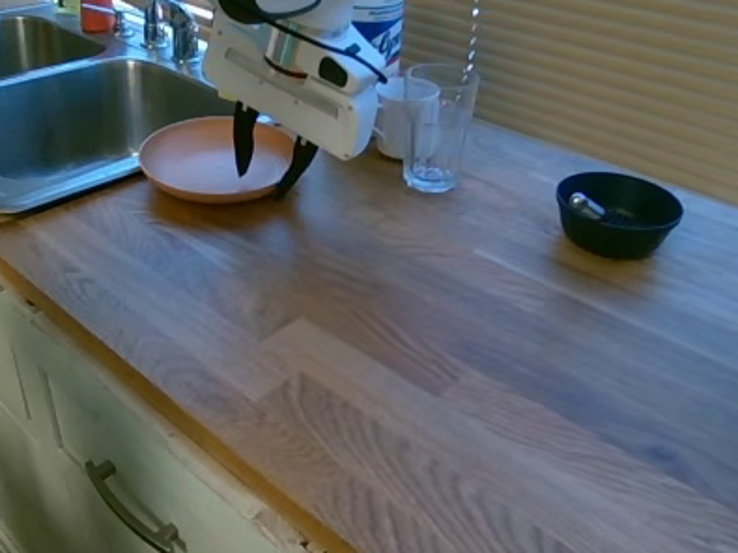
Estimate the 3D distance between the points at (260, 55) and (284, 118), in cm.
6.8
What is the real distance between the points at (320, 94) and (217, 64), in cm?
12.6
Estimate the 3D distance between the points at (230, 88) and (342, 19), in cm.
15.8
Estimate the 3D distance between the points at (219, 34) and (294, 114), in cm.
11.4
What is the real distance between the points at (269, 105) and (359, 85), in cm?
12.0
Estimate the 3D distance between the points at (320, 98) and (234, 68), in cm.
10.4
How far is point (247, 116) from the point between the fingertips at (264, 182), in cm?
8.3
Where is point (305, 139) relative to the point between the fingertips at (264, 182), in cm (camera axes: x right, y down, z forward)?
4.7, -3.9, -7.6
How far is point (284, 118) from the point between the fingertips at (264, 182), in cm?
10.5
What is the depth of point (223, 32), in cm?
75.6
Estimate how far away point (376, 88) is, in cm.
72.9
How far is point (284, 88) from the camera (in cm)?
74.7
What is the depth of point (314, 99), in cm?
73.6
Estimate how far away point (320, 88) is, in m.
0.71
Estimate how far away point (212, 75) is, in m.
0.79
